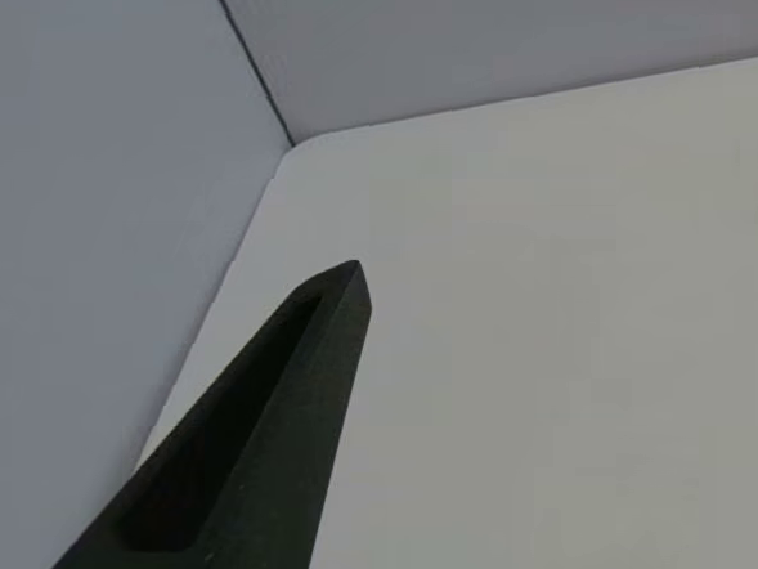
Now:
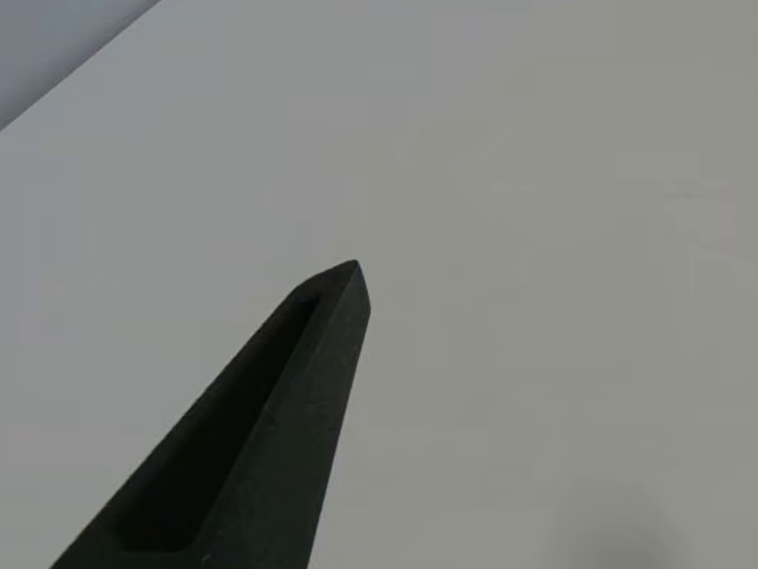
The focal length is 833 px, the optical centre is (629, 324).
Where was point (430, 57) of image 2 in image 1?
[457, 322]
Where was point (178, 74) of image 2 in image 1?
hidden
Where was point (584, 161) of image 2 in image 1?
[622, 432]
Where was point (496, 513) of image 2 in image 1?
out of view
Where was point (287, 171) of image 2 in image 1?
[355, 520]
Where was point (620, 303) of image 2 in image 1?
out of view
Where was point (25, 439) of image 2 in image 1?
out of view
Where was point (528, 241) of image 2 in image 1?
[586, 560]
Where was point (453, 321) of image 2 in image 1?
out of view
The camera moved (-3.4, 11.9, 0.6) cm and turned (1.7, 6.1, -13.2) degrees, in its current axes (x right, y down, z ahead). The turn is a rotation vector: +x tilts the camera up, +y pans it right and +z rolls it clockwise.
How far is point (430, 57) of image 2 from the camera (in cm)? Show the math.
In image 1: (457, 322)
Lens distortion: small
With the camera's turn undone = (457, 322) rotated by (-1.7, -6.1, 13.2) degrees = (365, 296)
Parallax in y = 296 - 57 = 239 px
Pixels from centre = 296 - 324 = -28 px
Depth = (focal length * move down - pixels from centre * move ahead) / parallax = (833 * 11.9 - (-28) * 0.6) / 239 = (9912.7 - (-16.8)) / 239 = 9929.5 / 239 = 41.5 cm
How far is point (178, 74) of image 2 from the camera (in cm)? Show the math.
In image 1: hidden, so can't triangulate
Depth by eye: about 37.9 cm
